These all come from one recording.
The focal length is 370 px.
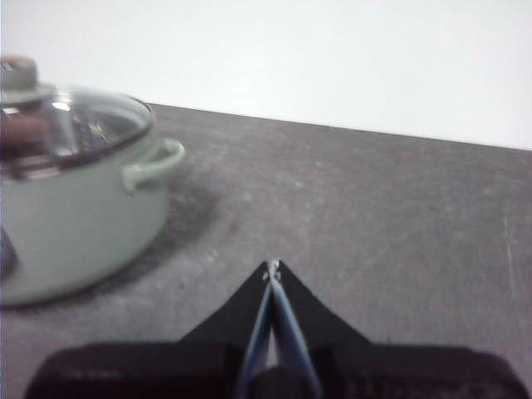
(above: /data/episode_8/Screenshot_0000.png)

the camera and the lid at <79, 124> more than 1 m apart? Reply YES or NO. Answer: NO
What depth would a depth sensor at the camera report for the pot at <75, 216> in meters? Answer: 0.301 m
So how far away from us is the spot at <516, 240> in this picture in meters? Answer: 0.452 m
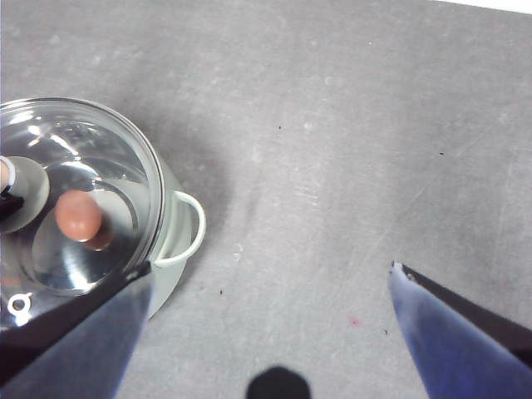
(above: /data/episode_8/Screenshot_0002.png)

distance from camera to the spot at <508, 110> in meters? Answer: 0.534 m
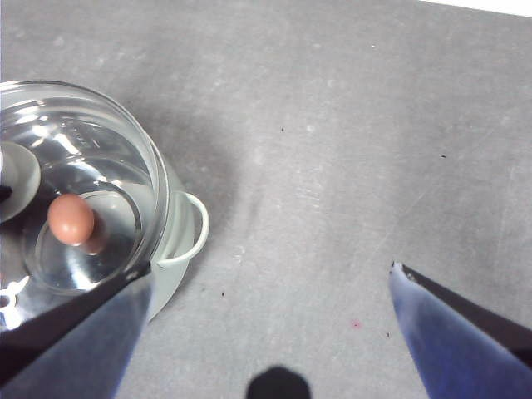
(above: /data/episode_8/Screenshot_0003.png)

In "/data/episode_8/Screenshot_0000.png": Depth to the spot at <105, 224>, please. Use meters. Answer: 0.321 m
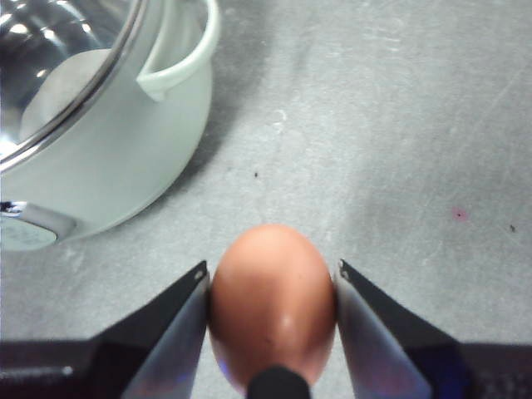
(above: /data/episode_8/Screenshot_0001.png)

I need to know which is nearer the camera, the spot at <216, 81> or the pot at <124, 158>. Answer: the pot at <124, 158>
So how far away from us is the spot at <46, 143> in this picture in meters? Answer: 0.190 m
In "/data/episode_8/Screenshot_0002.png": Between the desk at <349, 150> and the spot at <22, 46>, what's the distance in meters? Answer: 0.512 m
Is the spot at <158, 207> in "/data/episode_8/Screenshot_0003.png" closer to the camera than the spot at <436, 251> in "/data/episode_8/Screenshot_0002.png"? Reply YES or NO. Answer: YES
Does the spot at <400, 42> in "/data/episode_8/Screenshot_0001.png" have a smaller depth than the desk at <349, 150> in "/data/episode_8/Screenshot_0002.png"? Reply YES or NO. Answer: YES
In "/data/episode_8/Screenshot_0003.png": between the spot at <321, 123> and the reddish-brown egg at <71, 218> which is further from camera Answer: the spot at <321, 123>
